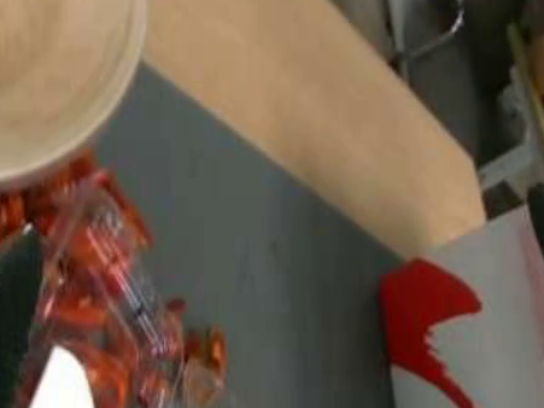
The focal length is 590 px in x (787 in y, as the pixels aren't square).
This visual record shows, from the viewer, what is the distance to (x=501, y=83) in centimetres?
174.7

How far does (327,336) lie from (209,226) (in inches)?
5.70

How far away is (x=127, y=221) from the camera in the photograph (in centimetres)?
35.1

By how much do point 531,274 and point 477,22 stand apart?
4.547 ft

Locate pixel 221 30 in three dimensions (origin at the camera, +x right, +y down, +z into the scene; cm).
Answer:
(-4.8, -12.0, 53.7)

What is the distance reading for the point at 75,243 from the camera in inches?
12.34

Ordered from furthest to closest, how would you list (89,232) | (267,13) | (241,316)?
1. (267,13)
2. (241,316)
3. (89,232)

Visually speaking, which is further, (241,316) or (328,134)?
(328,134)

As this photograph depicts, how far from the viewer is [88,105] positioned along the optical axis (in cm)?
28.3

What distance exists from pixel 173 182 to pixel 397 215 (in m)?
0.352

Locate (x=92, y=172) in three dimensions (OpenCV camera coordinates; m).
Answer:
(-0.108, -0.014, 0.344)

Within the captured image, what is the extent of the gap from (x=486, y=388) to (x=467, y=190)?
18.96 inches

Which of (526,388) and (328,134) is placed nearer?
(526,388)

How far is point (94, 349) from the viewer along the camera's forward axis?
306 mm

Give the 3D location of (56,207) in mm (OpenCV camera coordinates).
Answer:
(-117, 1, 310)

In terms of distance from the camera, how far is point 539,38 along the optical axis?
160.1 centimetres

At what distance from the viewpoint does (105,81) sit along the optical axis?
0.297m

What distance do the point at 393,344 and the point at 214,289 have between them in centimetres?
21.5

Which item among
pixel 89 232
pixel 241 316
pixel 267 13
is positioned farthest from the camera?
pixel 267 13

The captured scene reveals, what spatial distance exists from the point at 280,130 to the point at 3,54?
0.299 metres

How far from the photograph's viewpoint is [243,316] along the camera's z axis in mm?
435

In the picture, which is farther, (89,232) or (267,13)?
(267,13)

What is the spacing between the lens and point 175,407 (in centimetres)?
34.6
